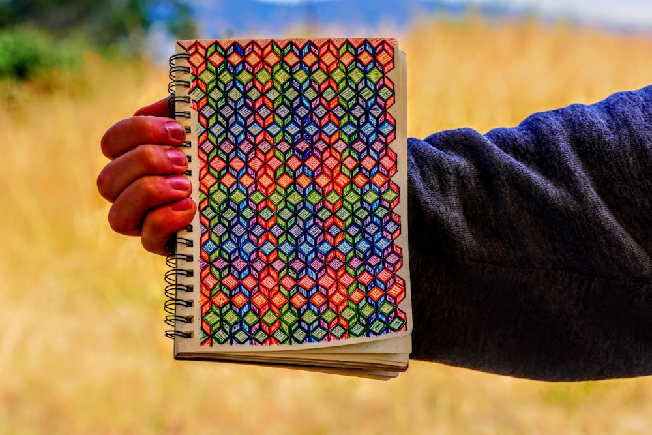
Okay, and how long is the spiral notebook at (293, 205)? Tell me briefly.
Best guess, 206 mm.
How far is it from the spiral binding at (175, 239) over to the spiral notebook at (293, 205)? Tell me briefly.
approx 77 mm
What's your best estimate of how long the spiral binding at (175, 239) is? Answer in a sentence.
It's about 177 mm long.
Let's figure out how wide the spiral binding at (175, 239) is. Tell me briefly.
About 14 mm across.
